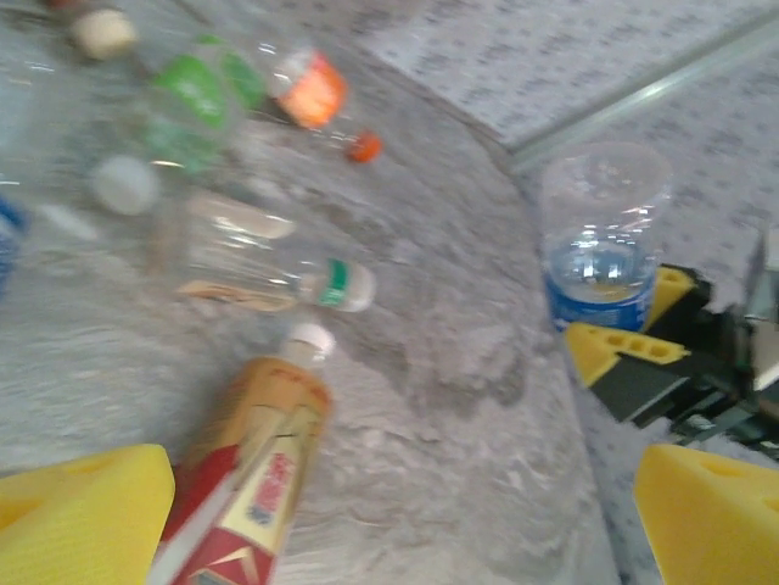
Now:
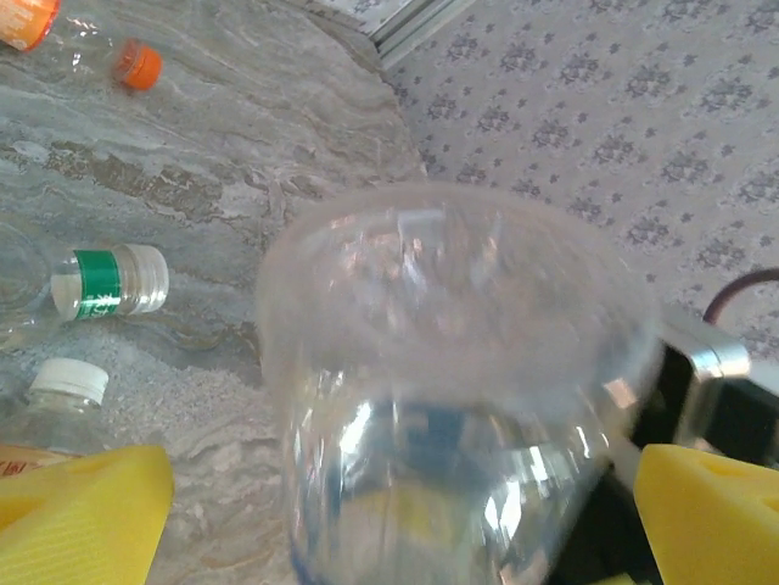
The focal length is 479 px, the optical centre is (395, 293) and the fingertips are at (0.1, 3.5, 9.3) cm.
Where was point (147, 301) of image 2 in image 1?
[354, 304]
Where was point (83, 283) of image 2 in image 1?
[330, 277]
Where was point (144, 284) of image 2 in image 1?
[356, 291]
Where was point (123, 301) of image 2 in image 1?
[342, 299]
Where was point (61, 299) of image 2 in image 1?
[309, 286]
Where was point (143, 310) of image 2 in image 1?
[350, 309]
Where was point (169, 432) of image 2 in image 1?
[342, 404]
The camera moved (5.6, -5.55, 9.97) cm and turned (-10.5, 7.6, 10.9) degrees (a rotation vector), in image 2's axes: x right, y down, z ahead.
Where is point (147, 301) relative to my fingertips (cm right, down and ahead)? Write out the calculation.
Match in image 1: (354, 304)
Lens distortion: small
Without the rotation = (354, 304) rotated by (10.5, -7.6, -10.9) degrees = (283, 229)
Disparity in x = 283 - 147 = 136 px
Pixels from centre = 283 - 395 = -112 px
Depth = (focal length * move right - pixels from centre * move ahead) / disparity = (479 * 5.6 - (-112) * 9.97) / 136 = (2682.4 - (-1116.64)) / 136 = 3799.04 / 136 = 27.9 cm
Right of the camera = (x - centre x) * depth / focal length = (147 - 395) * 27.9 / 479 = -14.4 cm
Down from the camera = (y - centre y) * depth / focal length = (301 - 293) * 27.9 / 479 = 0.5 cm
Offset = (right, down, depth) - fingertips = (-14.4, 0.5, 27.9) - (0.1, 3.5, 9.3) = (-14.5, -3.0, 18.6) cm
Would the fingertips close on that exact spot? no
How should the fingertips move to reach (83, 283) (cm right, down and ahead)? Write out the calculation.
Match in image 1: (330, 277)
Lens distortion: small
Without the rotation = (330, 277) rotated by (10.5, -7.6, -10.9) degrees = (251, 206)
Disparity in x = 251 - 83 = 168 px
Pixels from centre = 251 - 395 = -144 px
Depth = (focal length * move right - pixels from centre * move ahead) / disparity = (479 * 5.6 - (-144) * 9.97) / 168 = (2682.4 - (-1435.68)) / 168 = 4118.08 / 168 = 24.5 cm
Right of the camera: about -16.2 cm
Down from the camera: about -0.5 cm
Offset = (right, down, depth) - fingertips = (-16.2, -0.5, 24.5) - (0.1, 3.5, 9.3) = (-16.3, -4.0, 15.2) cm
Would the fingertips close on that exact spot? no
